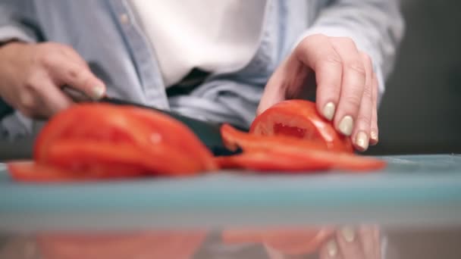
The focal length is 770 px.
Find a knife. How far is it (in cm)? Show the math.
Location: (190, 123)
Endpoints: (64, 86), (240, 150)
Size in pixels = √((240 - 64)² + (150 - 86)²) = 187 px
Actual size ≈ 15.0 cm
Distance = focal length · actual size / size in pixels = 770 · 15.0 / 187 = 61.8 cm
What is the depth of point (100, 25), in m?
0.787
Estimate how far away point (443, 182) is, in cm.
46.8
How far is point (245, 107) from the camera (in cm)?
80.3
